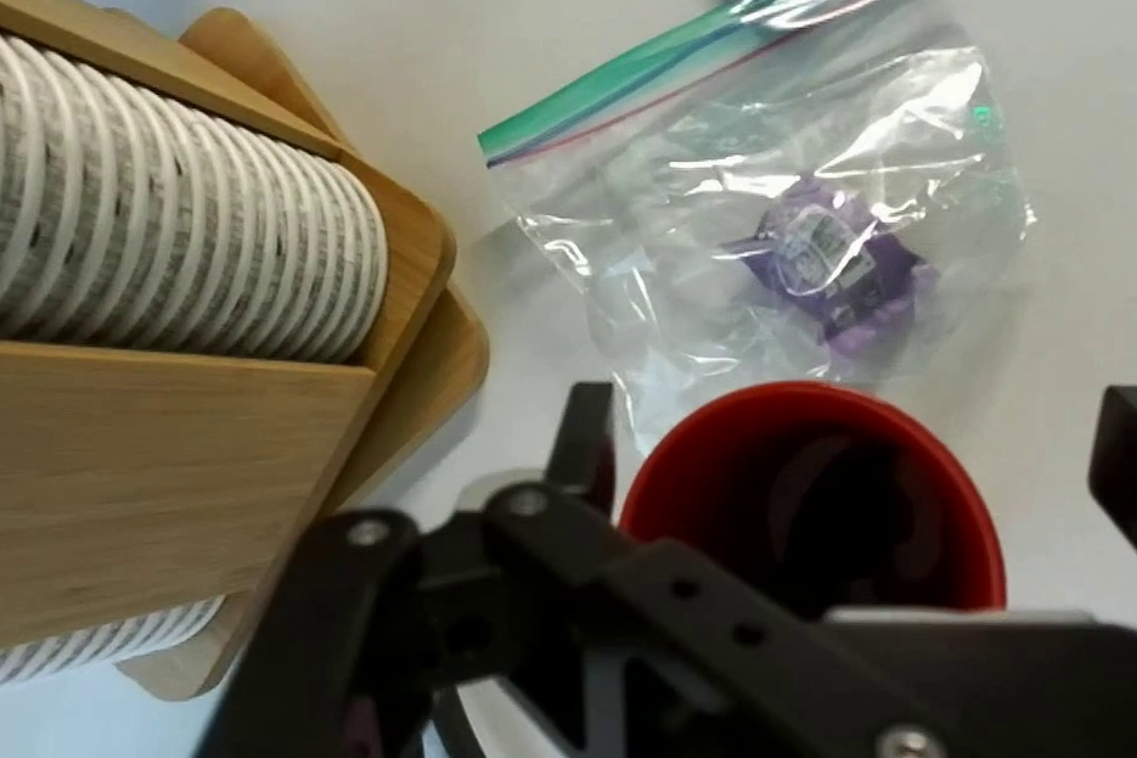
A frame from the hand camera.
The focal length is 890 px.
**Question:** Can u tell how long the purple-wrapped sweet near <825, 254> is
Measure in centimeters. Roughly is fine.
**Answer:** Looks like 6 centimeters.

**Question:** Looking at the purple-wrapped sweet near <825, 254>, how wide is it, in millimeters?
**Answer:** roughly 40 millimeters

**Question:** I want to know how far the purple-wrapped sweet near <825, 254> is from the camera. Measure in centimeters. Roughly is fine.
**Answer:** It's roughly 30 centimeters from the lens.

